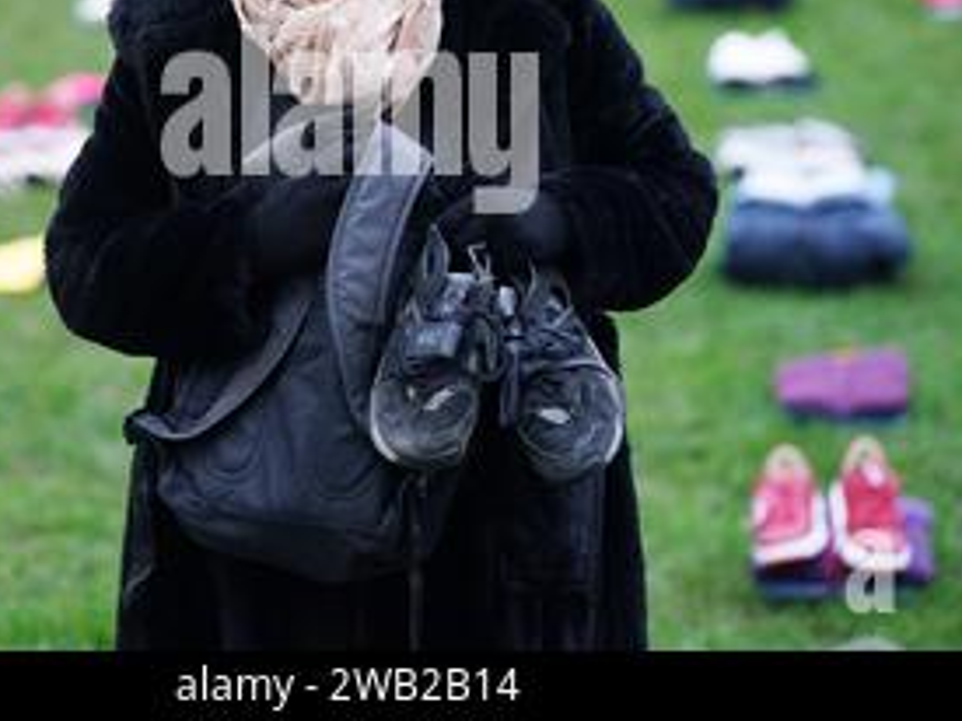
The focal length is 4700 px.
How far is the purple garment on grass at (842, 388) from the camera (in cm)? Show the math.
Edge pixels: (774, 390), (909, 380)
Real size ≈ 32.8 cm
Apparent size = √((909 - 774)² + (390 - 380)²) = 135 px
Distance from the camera = focal length · real size / apparent size = 4700 · 32.8 / 135 = 1141.9 cm
